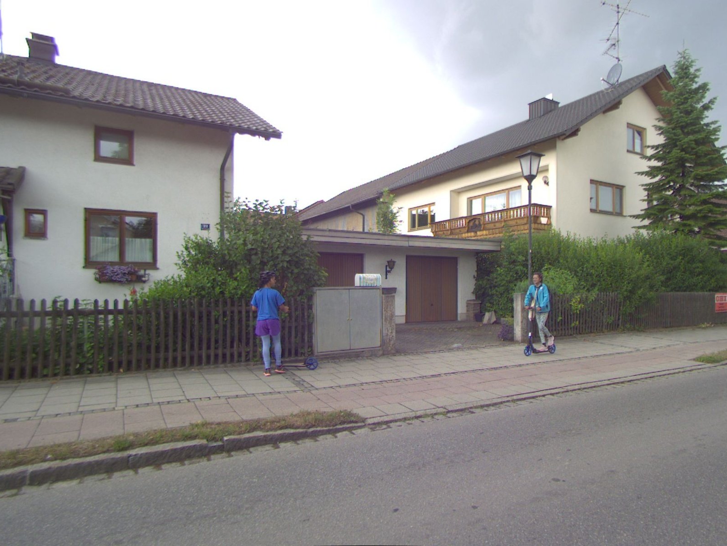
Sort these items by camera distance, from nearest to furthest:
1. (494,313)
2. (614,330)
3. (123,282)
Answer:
(123,282), (614,330), (494,313)

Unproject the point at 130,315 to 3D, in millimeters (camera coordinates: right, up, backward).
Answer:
(-3471, -600, -6722)

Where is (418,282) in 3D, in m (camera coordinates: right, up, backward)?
(1.96, -0.32, -15.94)

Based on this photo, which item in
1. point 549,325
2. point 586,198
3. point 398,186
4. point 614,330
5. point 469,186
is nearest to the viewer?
point 549,325

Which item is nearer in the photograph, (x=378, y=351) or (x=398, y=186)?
(x=378, y=351)

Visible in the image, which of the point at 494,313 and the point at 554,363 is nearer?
the point at 554,363

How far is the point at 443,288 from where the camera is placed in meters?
16.5

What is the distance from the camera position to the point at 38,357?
5.96 metres

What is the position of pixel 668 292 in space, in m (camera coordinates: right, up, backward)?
(9.22, -0.56, -13.36)

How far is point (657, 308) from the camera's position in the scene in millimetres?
12977

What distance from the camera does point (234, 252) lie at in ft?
24.0

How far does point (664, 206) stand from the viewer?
650 inches

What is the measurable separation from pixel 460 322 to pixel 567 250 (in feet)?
13.0

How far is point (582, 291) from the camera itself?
37.3 feet

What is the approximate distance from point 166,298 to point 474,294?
41.6 ft

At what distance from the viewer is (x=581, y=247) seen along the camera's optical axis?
13.6 m

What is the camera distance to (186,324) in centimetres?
750

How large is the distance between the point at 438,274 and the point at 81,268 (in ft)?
36.1

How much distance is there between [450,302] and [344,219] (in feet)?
59.7

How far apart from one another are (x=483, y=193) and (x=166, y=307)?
1840 centimetres

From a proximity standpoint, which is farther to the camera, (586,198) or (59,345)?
(586,198)

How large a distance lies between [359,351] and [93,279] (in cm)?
632

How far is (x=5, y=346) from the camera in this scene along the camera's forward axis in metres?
6.04
